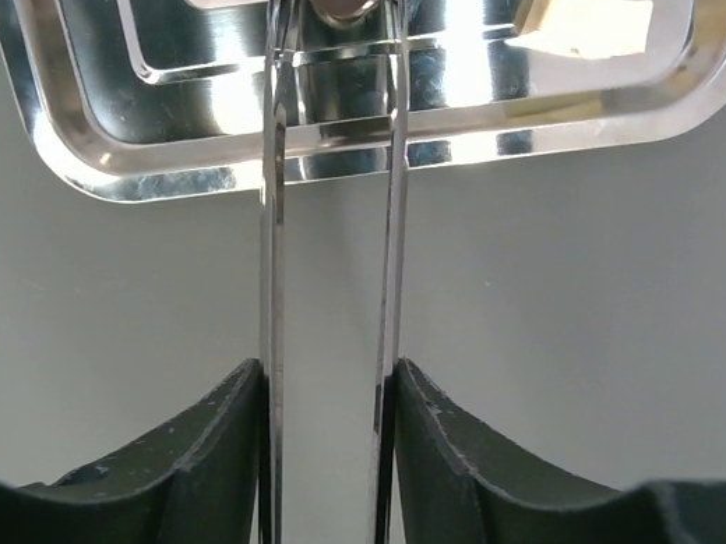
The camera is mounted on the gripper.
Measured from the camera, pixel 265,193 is 20.7 cm away.
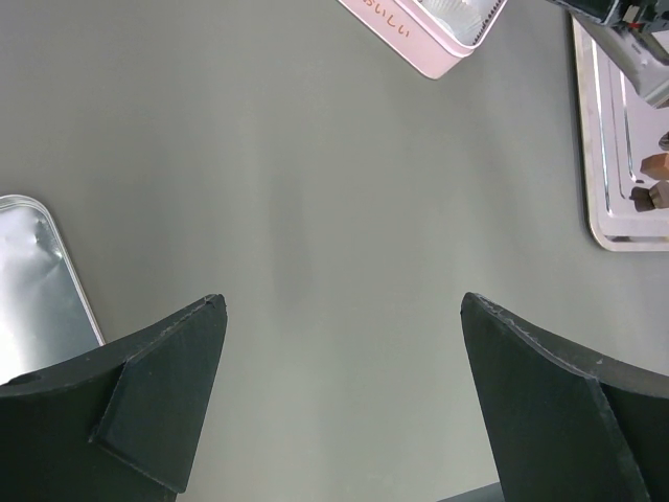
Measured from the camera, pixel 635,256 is 48.3 cm away.
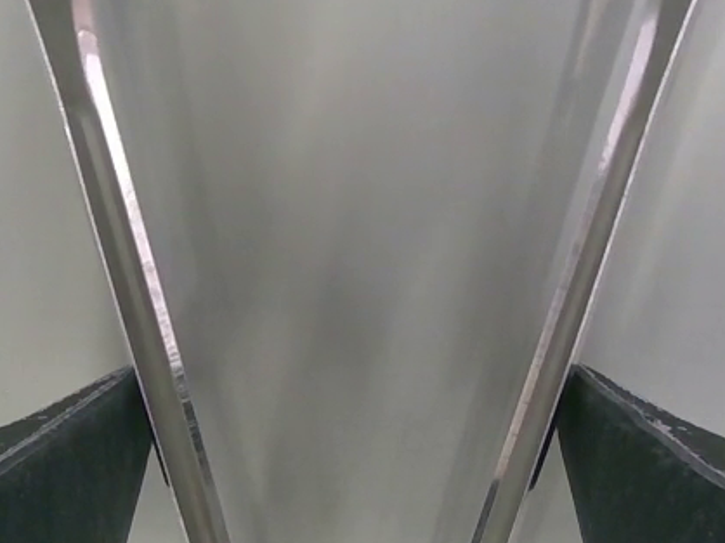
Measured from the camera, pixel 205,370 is 15.2 cm away.
